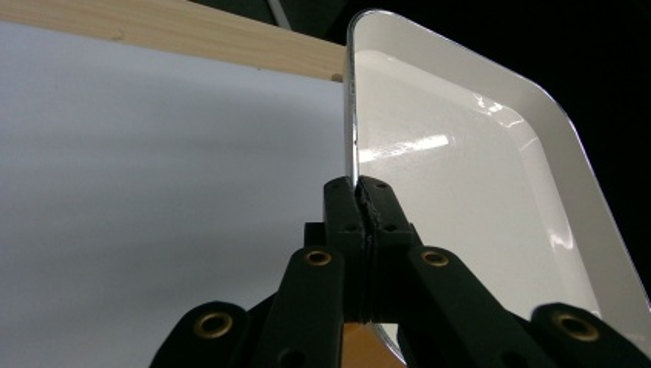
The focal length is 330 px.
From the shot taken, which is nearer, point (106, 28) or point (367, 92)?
point (367, 92)

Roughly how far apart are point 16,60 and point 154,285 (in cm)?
15.2

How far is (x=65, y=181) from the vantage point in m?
0.18

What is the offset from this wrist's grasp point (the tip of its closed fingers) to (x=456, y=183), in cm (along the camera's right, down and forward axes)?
(5.9, -0.8, 6.1)

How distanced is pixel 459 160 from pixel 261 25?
1.020 ft

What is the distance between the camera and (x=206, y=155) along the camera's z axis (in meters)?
0.24

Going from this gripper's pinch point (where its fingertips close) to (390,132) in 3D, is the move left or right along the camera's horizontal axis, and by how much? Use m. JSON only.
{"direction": "right", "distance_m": 0.024}

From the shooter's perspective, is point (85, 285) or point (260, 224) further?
point (260, 224)

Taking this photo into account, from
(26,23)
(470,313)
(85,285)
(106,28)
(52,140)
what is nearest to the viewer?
(470,313)

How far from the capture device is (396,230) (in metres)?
0.08

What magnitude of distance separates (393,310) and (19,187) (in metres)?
0.19

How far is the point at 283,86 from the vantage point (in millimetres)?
323

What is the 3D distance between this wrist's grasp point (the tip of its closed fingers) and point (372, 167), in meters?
0.04

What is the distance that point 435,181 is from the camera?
16.9 centimetres

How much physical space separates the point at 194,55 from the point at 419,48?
0.19m

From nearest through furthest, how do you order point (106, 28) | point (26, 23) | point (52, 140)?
point (52, 140)
point (26, 23)
point (106, 28)

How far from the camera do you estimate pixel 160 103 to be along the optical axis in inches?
9.24

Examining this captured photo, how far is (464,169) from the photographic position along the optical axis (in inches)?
7.18

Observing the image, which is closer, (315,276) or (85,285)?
(315,276)

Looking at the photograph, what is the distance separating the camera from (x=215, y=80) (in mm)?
276

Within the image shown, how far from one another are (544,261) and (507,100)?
0.355 feet

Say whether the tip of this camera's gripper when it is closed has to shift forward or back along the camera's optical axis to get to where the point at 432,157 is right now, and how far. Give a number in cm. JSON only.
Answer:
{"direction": "forward", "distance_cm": 6.2}

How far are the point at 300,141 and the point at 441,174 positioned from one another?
159mm

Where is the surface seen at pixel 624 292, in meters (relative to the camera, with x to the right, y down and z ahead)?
(0.156, 0.056, 0.173)

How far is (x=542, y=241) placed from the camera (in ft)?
0.62

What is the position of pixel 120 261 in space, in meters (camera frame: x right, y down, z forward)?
(-0.110, 0.041, 0.177)

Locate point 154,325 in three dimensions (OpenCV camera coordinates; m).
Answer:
(-0.089, 0.074, 0.173)
